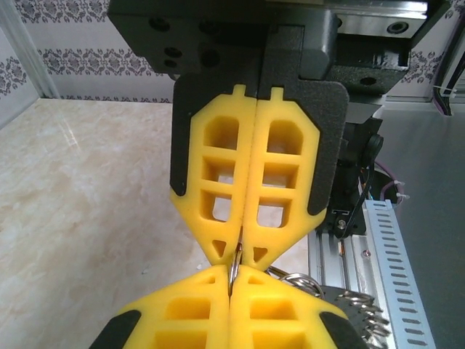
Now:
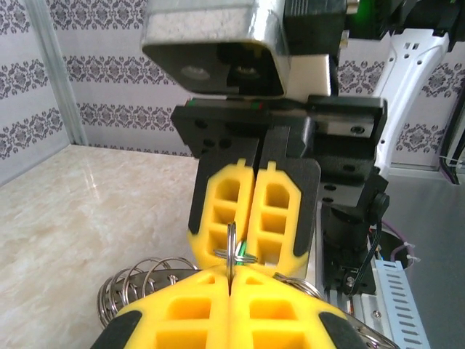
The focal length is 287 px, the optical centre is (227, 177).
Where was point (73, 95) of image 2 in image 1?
[30, 40]
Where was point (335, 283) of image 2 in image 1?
[327, 227]
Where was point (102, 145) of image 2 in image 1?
[75, 96]
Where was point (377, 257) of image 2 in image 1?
[367, 198]
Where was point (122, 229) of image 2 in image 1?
[108, 188]
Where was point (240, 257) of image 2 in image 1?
moved
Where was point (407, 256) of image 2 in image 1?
[397, 194]
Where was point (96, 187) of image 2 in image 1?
[76, 144]
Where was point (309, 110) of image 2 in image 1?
moved
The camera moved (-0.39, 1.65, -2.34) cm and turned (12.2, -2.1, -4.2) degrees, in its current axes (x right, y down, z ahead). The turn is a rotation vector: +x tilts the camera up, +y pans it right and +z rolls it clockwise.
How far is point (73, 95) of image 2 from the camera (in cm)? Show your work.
Match in image 1: (30, 40)
Lens distortion: small
Without the rotation = (30, 40) rotated by (-12.2, 2.1, 4.2) degrees = (67, 99)
Disparity in x = 67 - 73 = -6 px, too small to triangulate
Depth ≈ 84.4 cm
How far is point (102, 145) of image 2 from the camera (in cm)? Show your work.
Match in image 1: (75, 96)
Lens distortion: small
Without the rotation = (75, 96) rotated by (-12.2, 2.1, 4.2) degrees = (98, 150)
Disparity in y = 150 - 145 = 5 px, too small to triangulate
Depth ≈ 91.1 cm
